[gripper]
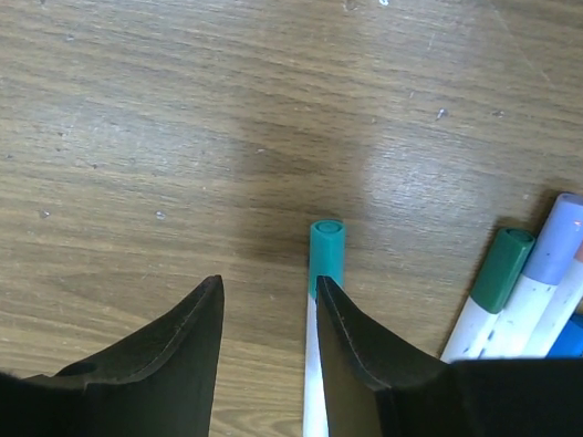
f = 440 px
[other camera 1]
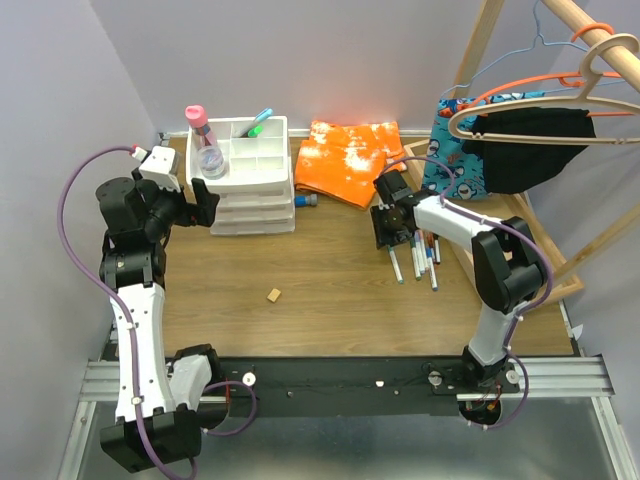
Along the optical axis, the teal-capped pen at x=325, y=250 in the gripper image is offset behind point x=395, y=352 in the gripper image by 7 cm.
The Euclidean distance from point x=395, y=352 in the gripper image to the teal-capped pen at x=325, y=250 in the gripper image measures 7 cm.
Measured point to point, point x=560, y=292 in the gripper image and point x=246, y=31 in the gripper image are 14 cm apart.
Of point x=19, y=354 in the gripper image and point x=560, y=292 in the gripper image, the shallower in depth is point x=560, y=292 in the gripper image.
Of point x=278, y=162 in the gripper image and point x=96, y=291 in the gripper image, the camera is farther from point x=96, y=291 in the gripper image.
